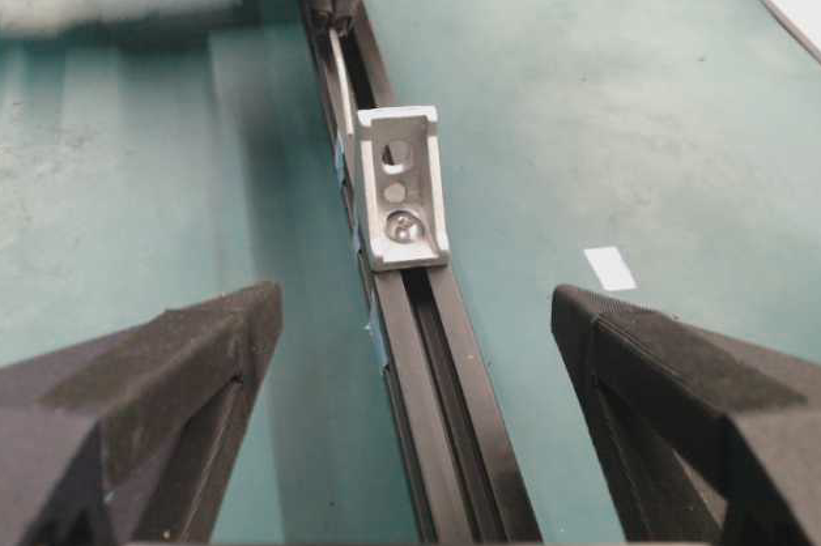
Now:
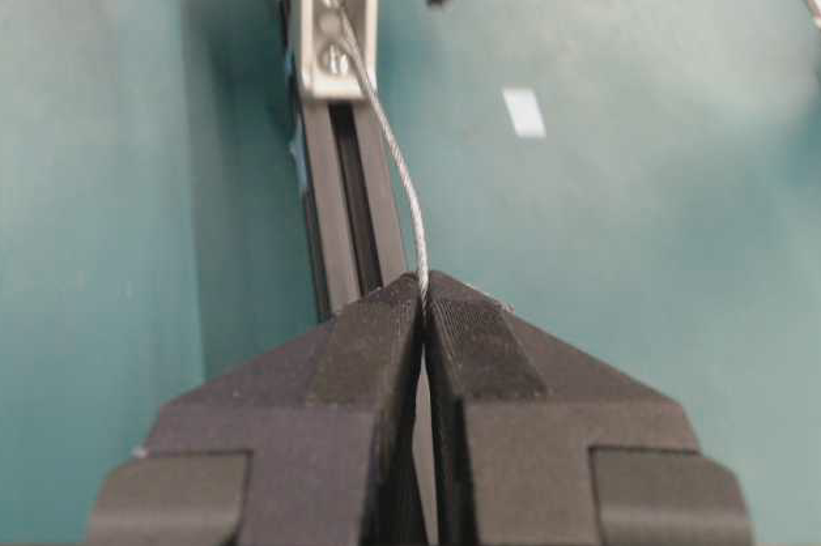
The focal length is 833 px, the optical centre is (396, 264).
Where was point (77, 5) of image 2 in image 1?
[143, 217]
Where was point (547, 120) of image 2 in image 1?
[637, 273]
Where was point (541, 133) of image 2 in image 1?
[633, 286]
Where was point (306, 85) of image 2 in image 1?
[376, 253]
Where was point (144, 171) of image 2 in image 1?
hidden
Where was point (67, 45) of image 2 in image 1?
[133, 254]
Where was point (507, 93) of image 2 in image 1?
[589, 251]
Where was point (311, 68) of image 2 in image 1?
[379, 235]
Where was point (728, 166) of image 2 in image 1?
out of view
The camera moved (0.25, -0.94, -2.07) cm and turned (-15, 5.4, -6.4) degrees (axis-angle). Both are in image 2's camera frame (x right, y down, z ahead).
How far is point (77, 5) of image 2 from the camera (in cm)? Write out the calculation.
In image 1: (143, 217)
Lens distortion: small
With the camera's turn undone = (143, 217) rotated by (15, -5.4, 6.4) degrees = (57, -52)
Disparity in y = -52 - 5 = -57 px
Pixels from centre = -52 - 264 = -316 px
Depth = (focal length * move down - pixels from centre * move ahead) / disparity = (833 * (-0.94) - (-316) * (-2.07)) / (-57) = (-783.02 - 654.12) / (-57) = -1437.14 / (-57) = 25.2 cm
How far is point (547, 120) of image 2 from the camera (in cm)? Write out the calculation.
In image 1: (637, 273)
Lens distortion: small
With the camera's turn undone = (637, 273) rotated by (15, -5.4, 6.4) degrees = (569, 76)
Disparity in y = 76 - 120 = -44 px
Pixels from centre = 76 - 264 = -188 px
Depth = (focal length * move down - pixels from centre * move ahead) / disparity = (833 * (-0.94) - (-188) * (-2.07)) / (-44) = (-783.02 - 389.16) / (-44) = -1172.18 / (-44) = 26.6 cm
